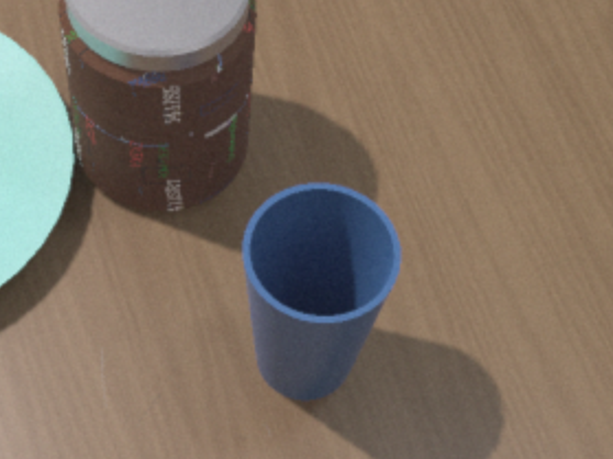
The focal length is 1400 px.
which is nearer, the surface at (341, 91) or the cup at pixel (319, 275) the cup at pixel (319, 275)
which is nearer, the jar at pixel (159, 58) or the surface at (273, 62) the jar at pixel (159, 58)
which is nearer, the surface at (242, 216) or the surface at (368, 326) the surface at (368, 326)
Kindly provide the distance between the surface at (181, 73) and the cup at pixel (319, 275). (Unit: cm) 11.8 cm
Report the depth value at the surface at (181, 73). (Unit: cm) 62.2 cm
From the camera, how far is the surface at (284, 352)? (Unit: cm) 62.3 cm
What distance separates the surface at (203, 88) from the camera? (Unit: cm) 63.3 cm
How far is the jar at pixel (159, 58) located from the surface at (368, 326)? (Unit: cm) 14.7 cm
